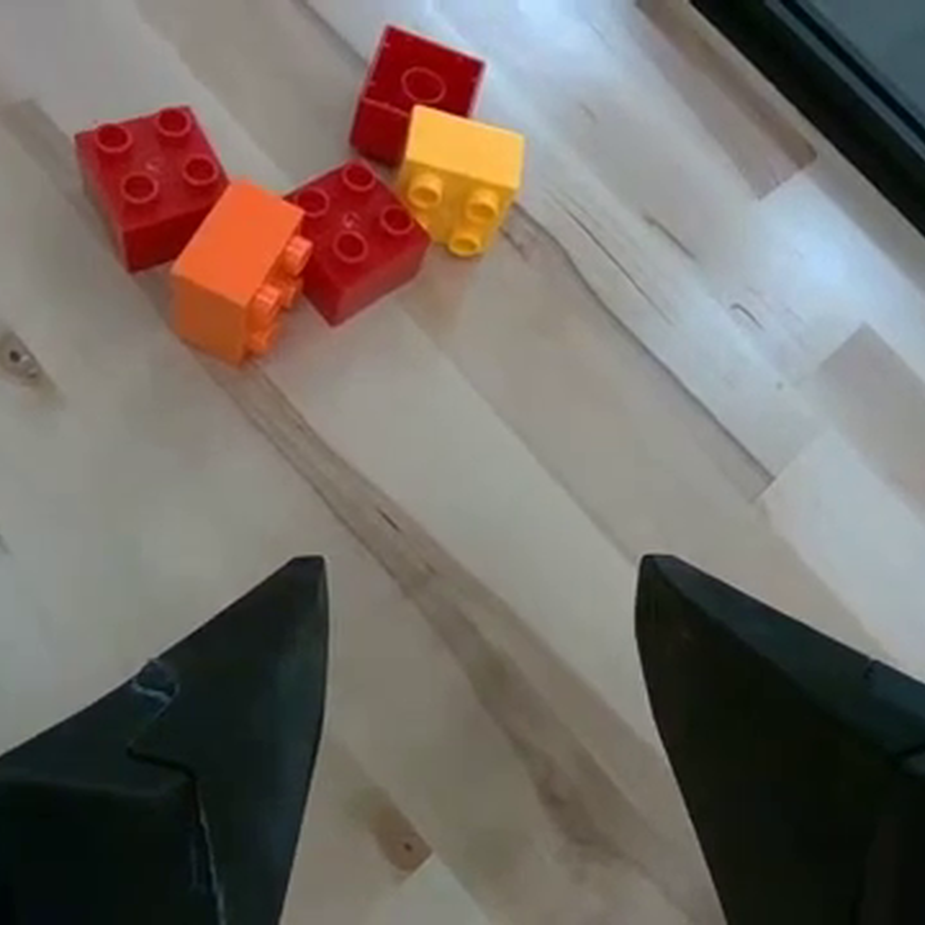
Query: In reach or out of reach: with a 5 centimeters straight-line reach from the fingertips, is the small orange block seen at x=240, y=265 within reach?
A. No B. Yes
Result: A
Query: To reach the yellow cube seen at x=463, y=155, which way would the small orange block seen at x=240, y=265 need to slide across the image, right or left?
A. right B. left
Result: A
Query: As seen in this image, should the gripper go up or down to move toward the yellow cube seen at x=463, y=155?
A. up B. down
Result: A
